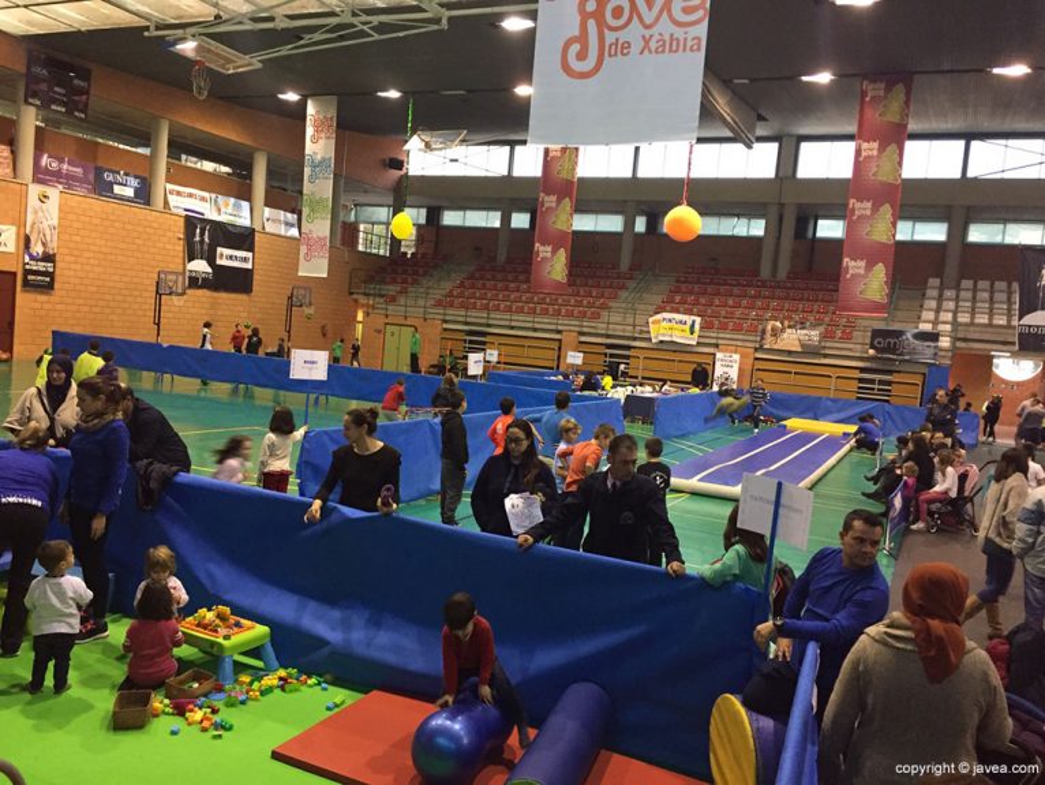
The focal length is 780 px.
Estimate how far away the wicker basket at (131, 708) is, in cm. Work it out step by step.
Edge pixels: (111, 710), (152, 710)
Actual span ≈ 22.0 cm
Span in the image = 152 − 111 = 41 px
Distance from the camera = focal length × actual span / span in the image = 780 × 22.0 / 41 = 418.5 cm
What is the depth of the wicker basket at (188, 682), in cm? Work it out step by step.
Edge pixels: (164, 694), (218, 681)
Actual span ≈ 32.2 cm
Span in the image = √((218 − 164)² + (694 − 681)²) = 56 px
Distance from the camera = focal length × actual span / span in the image = 780 × 32.2 / 56 = 448.5 cm
